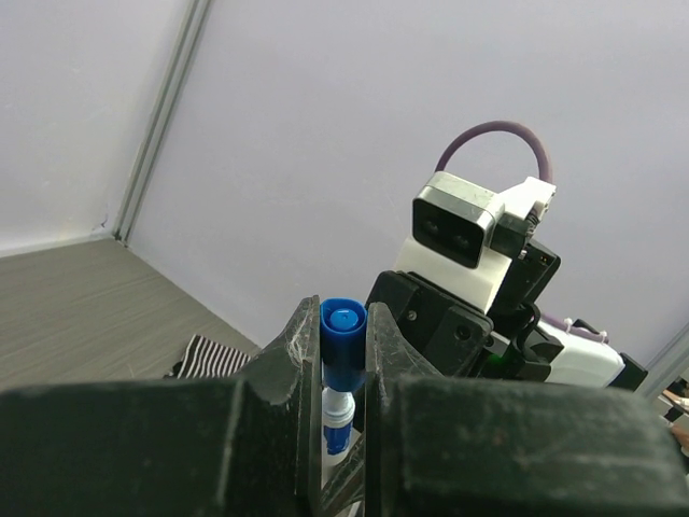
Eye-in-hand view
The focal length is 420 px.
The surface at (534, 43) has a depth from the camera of 64.0 cm.
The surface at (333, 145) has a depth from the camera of 77.3 cm.
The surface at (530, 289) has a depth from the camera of 28.2 cm.
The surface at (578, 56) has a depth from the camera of 62.5 cm.
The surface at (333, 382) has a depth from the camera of 14.0 cm.
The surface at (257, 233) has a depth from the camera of 85.6 cm.
